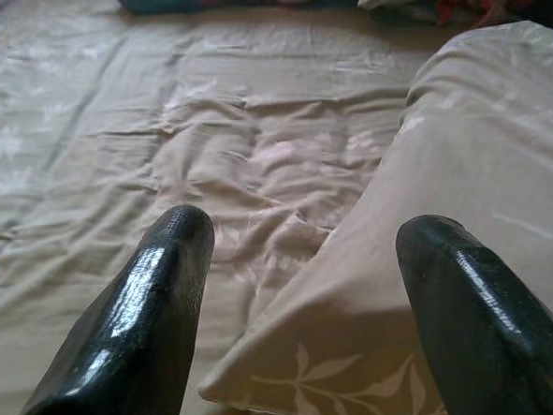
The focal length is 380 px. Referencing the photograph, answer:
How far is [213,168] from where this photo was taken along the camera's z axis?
532mm

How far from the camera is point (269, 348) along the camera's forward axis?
29.3cm

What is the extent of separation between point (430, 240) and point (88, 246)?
42.8cm

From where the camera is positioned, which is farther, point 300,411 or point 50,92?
point 50,92

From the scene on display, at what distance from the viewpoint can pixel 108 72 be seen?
73.1cm

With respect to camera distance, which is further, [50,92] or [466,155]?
[50,92]

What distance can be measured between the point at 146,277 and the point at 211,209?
1.357 ft

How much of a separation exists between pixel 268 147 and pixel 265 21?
471 millimetres

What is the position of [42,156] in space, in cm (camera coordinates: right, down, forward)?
(-34.7, -7.5, 55.1)

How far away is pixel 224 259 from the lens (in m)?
0.417

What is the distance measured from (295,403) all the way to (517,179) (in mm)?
273

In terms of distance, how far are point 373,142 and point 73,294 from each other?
45.3 cm

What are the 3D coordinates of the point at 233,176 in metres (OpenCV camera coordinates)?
(-0.060, -0.043, 0.520)

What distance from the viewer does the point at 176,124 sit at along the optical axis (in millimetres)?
609

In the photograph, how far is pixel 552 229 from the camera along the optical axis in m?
0.284

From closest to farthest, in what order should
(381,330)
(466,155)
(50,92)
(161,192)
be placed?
1. (381,330)
2. (466,155)
3. (161,192)
4. (50,92)

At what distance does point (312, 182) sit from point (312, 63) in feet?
1.141

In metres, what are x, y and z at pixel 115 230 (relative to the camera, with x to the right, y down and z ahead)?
(-0.193, 0.028, 0.448)

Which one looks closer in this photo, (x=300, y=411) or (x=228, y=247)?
(x=300, y=411)

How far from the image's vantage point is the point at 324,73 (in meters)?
0.721

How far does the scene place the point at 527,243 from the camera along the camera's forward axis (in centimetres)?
27.7

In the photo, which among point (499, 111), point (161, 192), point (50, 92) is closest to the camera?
point (499, 111)

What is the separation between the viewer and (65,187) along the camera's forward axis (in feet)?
1.649
